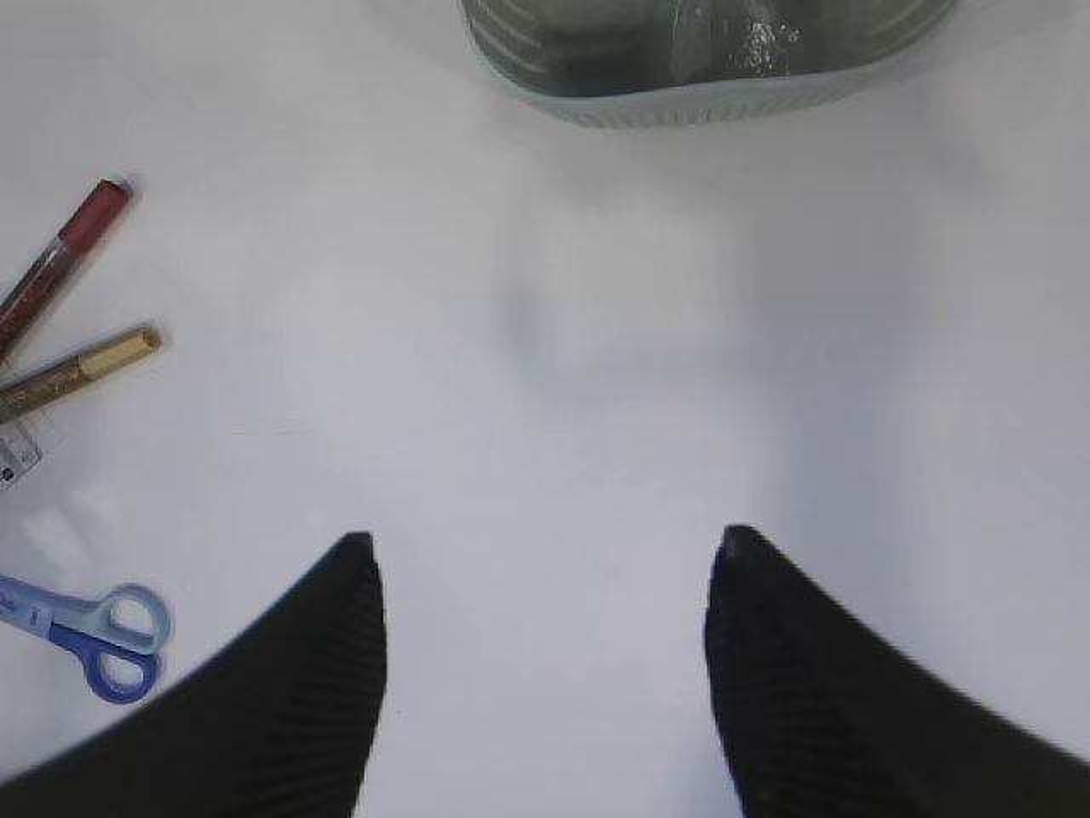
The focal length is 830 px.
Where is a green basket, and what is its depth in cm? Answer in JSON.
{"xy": [716, 69], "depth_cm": 32.7}
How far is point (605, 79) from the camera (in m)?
0.34
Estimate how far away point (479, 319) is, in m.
0.35
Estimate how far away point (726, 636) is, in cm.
11.0
